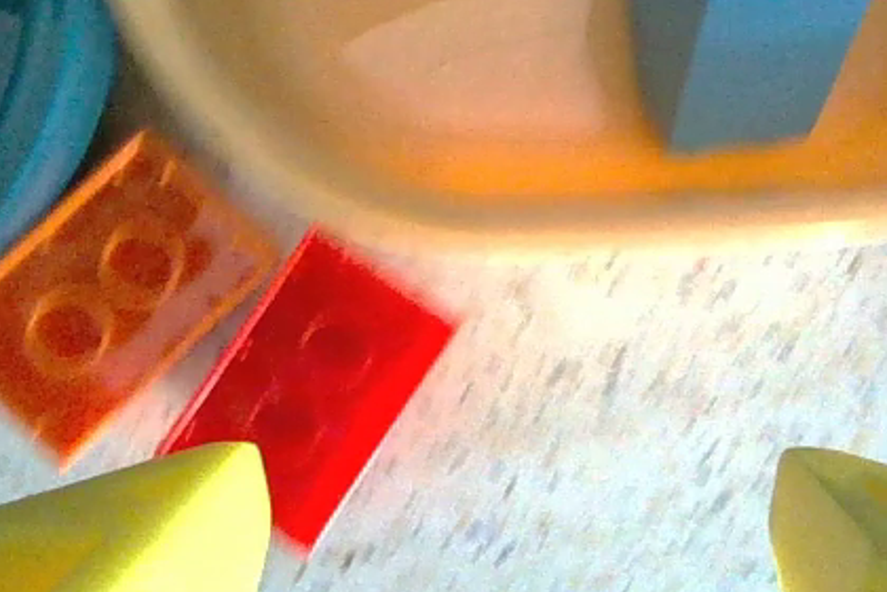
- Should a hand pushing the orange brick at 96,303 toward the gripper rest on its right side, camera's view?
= no
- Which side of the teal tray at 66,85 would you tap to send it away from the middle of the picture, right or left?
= right
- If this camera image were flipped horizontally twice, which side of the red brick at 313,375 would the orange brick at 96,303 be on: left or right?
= left
